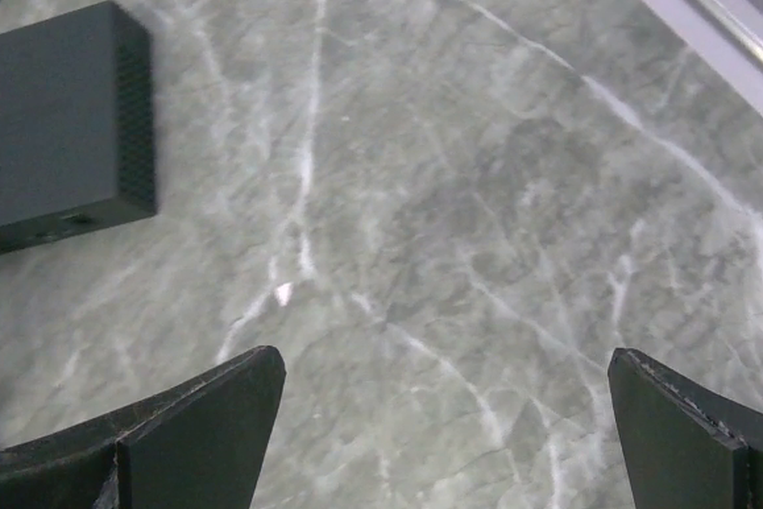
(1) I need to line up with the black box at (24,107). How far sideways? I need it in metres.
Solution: 0.199 to the left
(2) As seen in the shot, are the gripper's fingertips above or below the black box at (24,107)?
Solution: below
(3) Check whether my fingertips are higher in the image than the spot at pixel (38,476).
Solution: yes
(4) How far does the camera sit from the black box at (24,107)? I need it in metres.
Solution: 0.260
